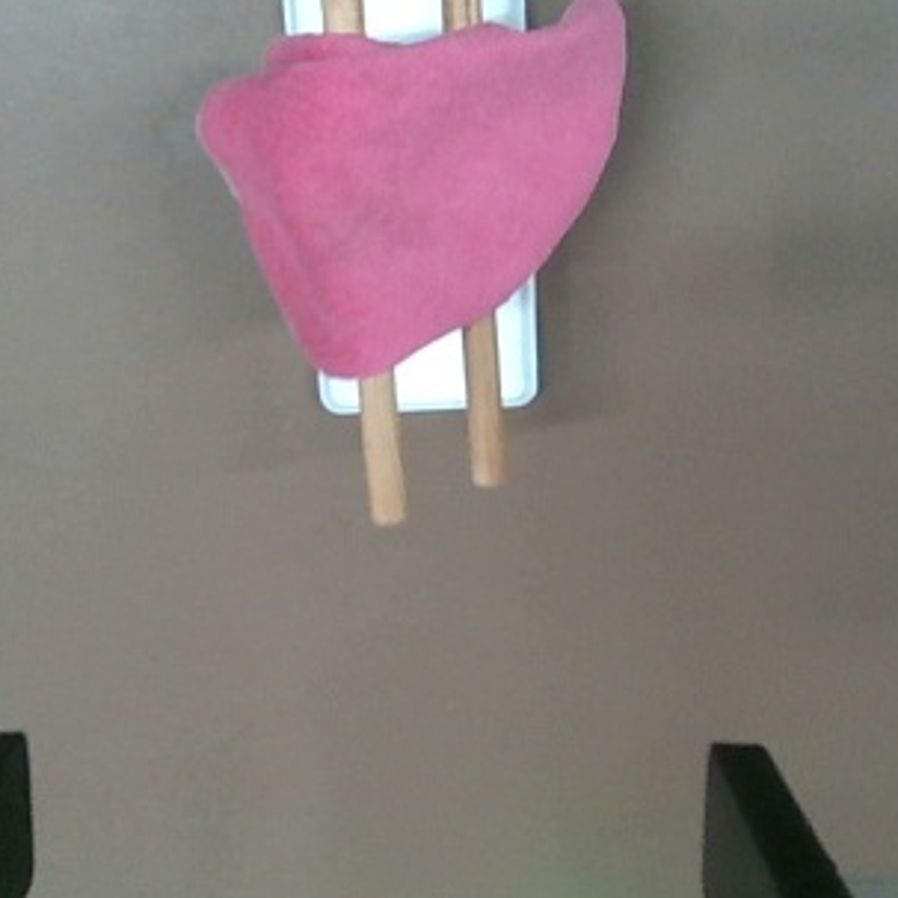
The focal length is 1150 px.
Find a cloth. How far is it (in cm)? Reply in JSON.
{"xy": [410, 182], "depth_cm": 40.6}
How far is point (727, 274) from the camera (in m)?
0.545
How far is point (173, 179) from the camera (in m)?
0.532
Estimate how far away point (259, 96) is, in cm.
40.1
